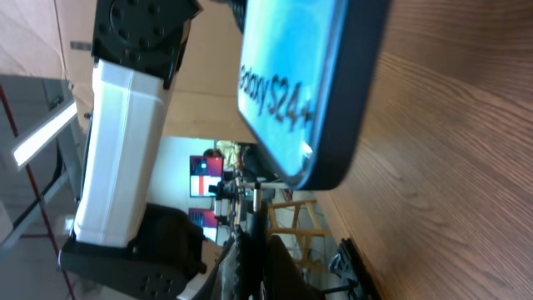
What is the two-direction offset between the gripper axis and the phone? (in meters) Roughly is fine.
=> 0.01 to the right; 0.07 up
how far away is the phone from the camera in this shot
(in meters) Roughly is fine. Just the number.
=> 0.04
